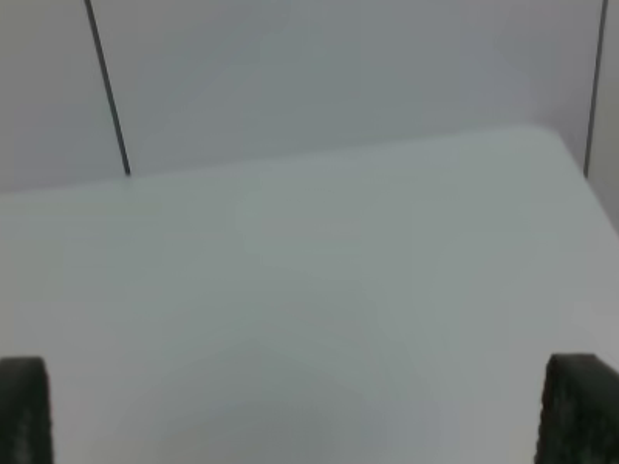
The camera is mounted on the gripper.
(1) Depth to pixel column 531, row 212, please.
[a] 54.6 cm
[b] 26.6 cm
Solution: a
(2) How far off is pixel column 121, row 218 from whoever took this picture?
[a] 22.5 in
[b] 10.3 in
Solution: a
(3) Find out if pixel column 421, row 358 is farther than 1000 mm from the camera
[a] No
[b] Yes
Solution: a
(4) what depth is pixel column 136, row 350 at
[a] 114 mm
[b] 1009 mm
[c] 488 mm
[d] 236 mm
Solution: c
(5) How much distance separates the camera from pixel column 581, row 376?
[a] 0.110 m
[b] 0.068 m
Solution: a
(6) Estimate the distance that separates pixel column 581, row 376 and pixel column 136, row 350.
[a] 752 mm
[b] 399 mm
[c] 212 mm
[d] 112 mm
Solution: b
